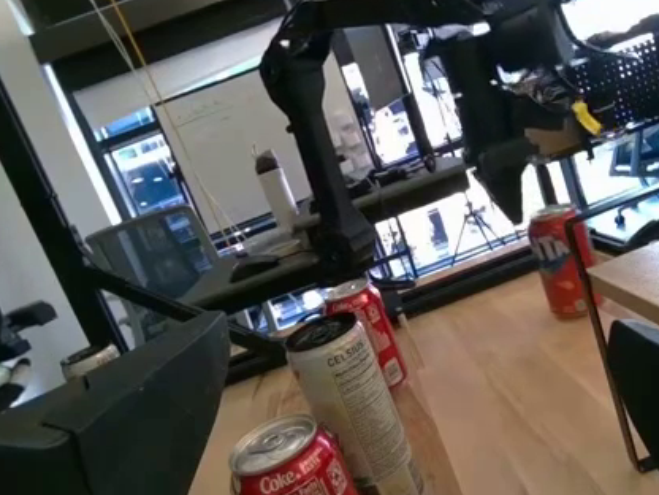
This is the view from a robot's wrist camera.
In the real scene, the point at x=260, y=116 and the point at x=482, y=151 are separated by 3.1 meters, point to point.
In the real scene, the point at x=308, y=267 and the point at x=647, y=107 are separated by 2.0 meters, point to point.
In the real scene, the point at x=308, y=86 and the point at x=124, y=256 are separated by 2.0 meters, point to point.
Of the point at x=308, y=267 and the point at x=260, y=116, the camera is farther from the point at x=260, y=116.
The point at x=647, y=107 is farther from the camera than the point at x=308, y=86 by 1.5 meters.
Seen from the camera, the point at x=197, y=99 lies at a depth of 3.5 meters.
